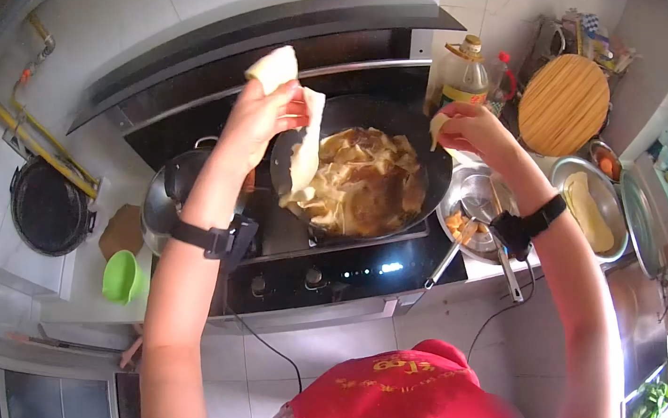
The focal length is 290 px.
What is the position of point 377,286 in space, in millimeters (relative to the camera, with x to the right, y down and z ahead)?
(107, 191, 696)

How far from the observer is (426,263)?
701 millimetres

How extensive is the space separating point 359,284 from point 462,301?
2.755ft

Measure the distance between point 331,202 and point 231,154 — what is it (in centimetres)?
40.1

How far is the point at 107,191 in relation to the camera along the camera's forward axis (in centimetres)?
82.9

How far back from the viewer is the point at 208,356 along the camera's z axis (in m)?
1.376

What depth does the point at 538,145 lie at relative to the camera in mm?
742

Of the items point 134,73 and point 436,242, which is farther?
point 436,242

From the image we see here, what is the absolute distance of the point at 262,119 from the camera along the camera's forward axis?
30.2cm

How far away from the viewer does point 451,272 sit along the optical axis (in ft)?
2.112

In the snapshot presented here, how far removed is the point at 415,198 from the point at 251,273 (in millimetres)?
422

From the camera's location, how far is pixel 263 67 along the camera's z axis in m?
0.323

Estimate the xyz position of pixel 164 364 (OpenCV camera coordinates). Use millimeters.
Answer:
(-168, 146, 218)

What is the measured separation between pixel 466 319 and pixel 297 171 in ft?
4.105

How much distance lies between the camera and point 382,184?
68.7 cm

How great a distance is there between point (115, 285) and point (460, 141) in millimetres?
918

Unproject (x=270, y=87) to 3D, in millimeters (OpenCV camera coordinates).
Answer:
(-77, -151, 331)

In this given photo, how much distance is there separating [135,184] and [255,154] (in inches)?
32.02

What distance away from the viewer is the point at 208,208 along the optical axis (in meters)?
0.287
